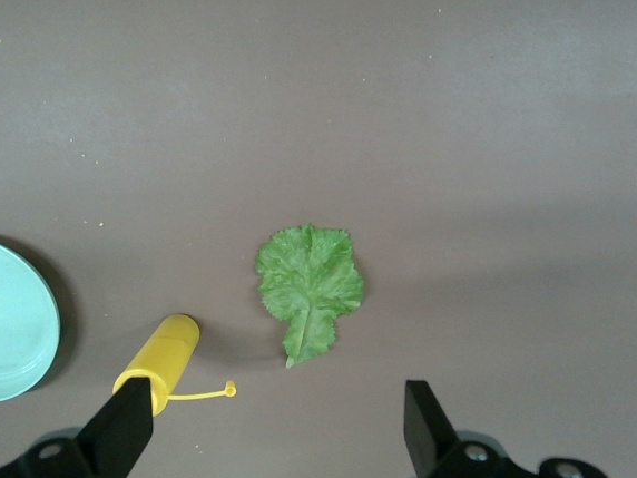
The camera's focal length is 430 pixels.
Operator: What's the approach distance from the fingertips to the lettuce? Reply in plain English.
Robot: The lettuce: 322 mm.
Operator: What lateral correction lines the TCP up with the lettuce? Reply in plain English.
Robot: 14 mm right, more or less.
